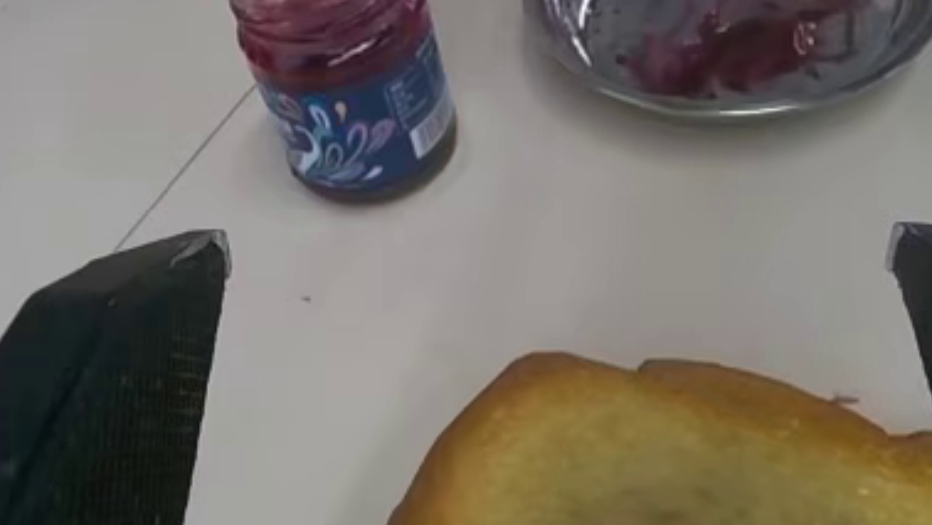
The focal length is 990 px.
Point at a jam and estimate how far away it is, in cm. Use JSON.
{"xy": [339, 40], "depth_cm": 27.3}
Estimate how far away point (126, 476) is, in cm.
7.4
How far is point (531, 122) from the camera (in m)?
0.33
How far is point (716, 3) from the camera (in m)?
0.35
